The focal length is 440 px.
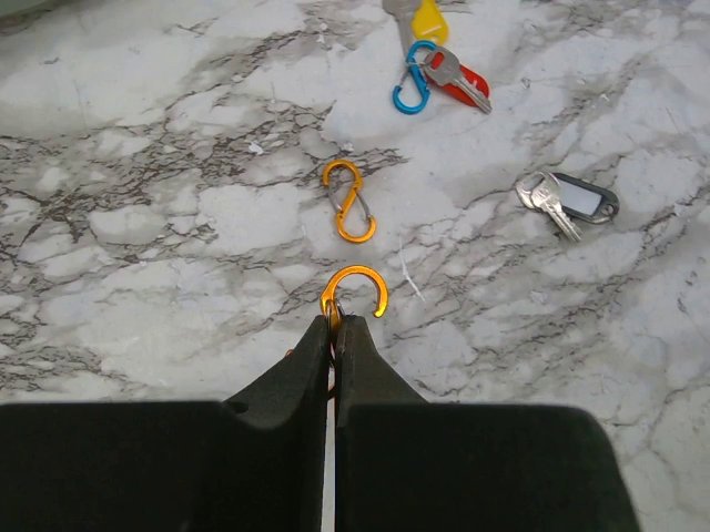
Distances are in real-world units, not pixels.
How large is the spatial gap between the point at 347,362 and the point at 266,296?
0.152m

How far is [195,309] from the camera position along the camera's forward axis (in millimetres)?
236

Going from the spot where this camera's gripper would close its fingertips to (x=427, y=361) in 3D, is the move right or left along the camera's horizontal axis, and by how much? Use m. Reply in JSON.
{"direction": "right", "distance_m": 0.046}

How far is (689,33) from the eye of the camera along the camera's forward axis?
31.7 centimetres

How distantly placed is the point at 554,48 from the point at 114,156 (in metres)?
0.294

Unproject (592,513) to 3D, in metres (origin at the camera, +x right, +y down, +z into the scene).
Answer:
(0.016, 0.016, 0.029)

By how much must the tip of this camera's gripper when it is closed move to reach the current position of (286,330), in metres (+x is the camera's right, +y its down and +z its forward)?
(-0.033, 0.014, 0.092)

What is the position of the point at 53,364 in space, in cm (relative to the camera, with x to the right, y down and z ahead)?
(-15.8, 4.8, 22.2)

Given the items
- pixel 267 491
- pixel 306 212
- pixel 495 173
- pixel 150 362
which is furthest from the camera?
pixel 495 173

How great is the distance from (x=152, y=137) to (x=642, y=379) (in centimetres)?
32.8

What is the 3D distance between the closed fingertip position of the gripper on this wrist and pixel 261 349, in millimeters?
103

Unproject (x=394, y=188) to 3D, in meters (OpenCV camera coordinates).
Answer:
(0.021, -0.050, 0.264)

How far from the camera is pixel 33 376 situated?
220 millimetres

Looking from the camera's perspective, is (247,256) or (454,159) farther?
(454,159)

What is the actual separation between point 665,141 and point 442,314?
0.204 meters

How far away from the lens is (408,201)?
10.40 inches

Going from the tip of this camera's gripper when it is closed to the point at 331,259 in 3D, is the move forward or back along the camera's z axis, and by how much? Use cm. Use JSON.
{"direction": "forward", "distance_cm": 10.2}

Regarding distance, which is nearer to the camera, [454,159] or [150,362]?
[150,362]

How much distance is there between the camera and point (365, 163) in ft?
0.868

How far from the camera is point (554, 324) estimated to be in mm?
263

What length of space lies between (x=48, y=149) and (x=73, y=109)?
27 millimetres

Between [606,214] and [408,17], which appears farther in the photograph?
[408,17]

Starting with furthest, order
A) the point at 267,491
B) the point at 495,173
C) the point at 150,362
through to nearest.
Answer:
the point at 495,173
the point at 150,362
the point at 267,491

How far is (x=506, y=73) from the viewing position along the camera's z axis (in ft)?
0.951

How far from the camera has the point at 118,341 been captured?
0.228 metres

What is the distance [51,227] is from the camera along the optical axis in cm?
23.4

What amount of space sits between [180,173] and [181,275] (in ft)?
0.195
